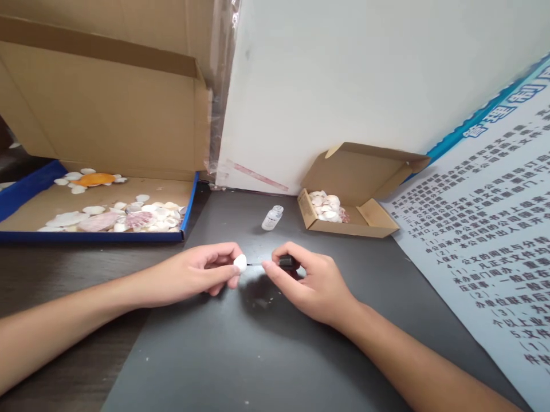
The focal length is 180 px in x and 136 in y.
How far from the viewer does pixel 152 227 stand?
0.773 ft

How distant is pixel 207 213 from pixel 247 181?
13.1cm

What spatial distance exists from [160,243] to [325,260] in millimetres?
234

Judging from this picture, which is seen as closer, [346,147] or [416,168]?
[346,147]

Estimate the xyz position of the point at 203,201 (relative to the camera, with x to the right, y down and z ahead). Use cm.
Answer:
(-14.7, -1.3, 35.0)

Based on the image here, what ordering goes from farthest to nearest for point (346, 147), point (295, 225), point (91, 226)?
point (295, 225), point (346, 147), point (91, 226)

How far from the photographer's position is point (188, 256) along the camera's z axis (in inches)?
7.07

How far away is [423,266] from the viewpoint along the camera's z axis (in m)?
0.360

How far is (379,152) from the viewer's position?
0.334 m

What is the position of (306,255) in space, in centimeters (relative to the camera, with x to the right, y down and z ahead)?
(3.3, 7.1, 20.3)

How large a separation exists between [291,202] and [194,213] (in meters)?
0.220

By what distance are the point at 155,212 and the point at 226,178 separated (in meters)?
0.163

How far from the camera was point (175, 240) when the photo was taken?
0.260 metres

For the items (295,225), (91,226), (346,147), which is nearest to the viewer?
(91,226)

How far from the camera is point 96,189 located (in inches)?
11.85

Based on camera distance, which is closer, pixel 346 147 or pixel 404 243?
pixel 346 147

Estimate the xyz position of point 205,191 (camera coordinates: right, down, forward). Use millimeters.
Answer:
(-155, -41, 380)

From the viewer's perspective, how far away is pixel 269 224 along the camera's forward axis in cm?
31.6

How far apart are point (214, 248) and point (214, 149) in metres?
0.241

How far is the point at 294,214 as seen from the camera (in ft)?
1.308

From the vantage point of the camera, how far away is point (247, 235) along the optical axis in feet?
1.039

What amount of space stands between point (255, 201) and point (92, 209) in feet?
0.954
